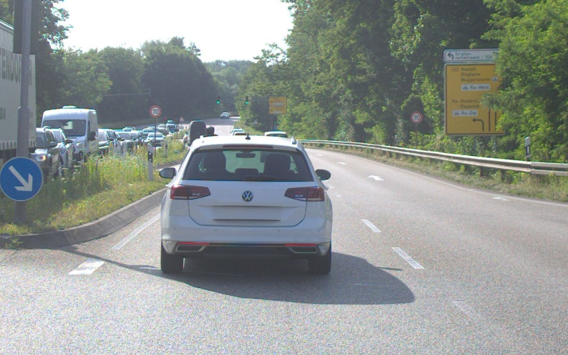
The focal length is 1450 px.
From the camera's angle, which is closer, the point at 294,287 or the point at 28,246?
the point at 294,287

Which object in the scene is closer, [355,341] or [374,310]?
[355,341]

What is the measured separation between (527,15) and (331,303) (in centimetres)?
4811

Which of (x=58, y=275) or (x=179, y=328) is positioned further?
(x=58, y=275)

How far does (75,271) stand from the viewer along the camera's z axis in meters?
15.1

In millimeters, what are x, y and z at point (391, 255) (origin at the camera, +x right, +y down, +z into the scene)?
(1290, 932, 17541)

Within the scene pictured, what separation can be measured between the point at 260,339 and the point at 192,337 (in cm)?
52

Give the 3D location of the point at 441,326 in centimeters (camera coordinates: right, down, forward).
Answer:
(122, 115, 1129)

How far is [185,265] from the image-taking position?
14107mm

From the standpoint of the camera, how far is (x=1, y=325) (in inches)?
442

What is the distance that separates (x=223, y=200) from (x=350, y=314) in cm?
221

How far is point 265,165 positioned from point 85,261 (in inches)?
136

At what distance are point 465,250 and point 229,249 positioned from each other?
5.62 metres

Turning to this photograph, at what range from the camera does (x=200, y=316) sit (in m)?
11.8

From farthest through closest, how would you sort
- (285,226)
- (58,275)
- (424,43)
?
1. (424,43)
2. (58,275)
3. (285,226)

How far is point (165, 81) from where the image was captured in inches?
2948

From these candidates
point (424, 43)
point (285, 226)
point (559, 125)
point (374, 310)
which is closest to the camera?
point (374, 310)

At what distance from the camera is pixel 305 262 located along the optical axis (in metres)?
14.0

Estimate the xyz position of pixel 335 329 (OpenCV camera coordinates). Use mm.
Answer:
(392, 1151, 11059)

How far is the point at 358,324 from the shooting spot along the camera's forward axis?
11.5 meters

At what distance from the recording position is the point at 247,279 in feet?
47.7

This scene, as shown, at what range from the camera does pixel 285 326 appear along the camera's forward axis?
11.3 meters

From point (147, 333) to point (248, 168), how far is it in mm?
3217
